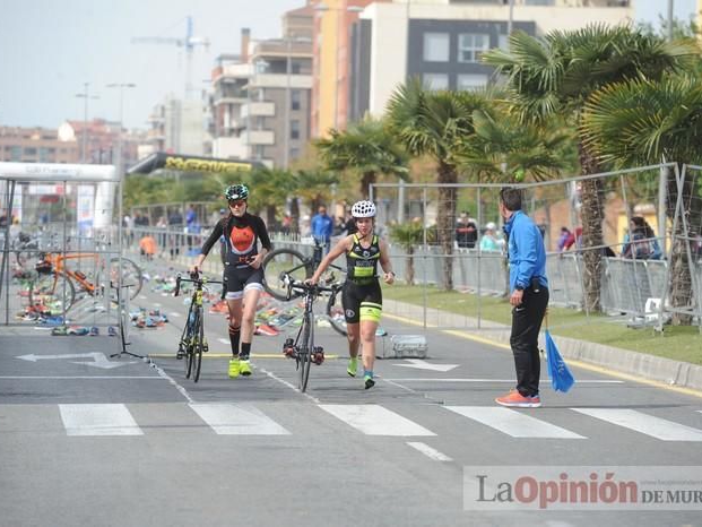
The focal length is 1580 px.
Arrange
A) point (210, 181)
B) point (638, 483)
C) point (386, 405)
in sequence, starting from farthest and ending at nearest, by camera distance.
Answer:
point (210, 181) → point (386, 405) → point (638, 483)

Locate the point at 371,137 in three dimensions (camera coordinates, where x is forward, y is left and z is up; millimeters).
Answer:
(44466, -574, 3556)

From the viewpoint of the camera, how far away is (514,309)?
14.8 metres

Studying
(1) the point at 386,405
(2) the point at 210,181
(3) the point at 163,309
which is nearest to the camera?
(1) the point at 386,405

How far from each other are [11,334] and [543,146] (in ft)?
49.5

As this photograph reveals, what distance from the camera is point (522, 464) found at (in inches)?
422

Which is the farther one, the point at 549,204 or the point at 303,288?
the point at 549,204

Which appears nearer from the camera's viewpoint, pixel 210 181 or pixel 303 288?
pixel 303 288

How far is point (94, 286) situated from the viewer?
2184 centimetres

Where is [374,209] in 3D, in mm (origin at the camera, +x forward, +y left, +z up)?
(15772, -238, 537)

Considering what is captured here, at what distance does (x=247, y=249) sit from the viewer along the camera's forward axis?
54.5 ft

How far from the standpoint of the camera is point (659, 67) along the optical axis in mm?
25806

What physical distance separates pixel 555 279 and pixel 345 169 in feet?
57.8

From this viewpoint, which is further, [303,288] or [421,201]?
[421,201]

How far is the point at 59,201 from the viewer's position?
77.5 ft

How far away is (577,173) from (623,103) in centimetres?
3634

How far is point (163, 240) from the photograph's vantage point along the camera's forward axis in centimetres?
5142

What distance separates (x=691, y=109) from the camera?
22.7 metres

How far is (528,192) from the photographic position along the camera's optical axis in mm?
30662

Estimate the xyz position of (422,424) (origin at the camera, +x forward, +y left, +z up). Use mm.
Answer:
(12871, -582, -1316)

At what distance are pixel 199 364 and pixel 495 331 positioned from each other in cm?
932

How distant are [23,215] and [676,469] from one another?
13859mm

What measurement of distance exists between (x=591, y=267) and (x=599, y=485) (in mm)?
16073
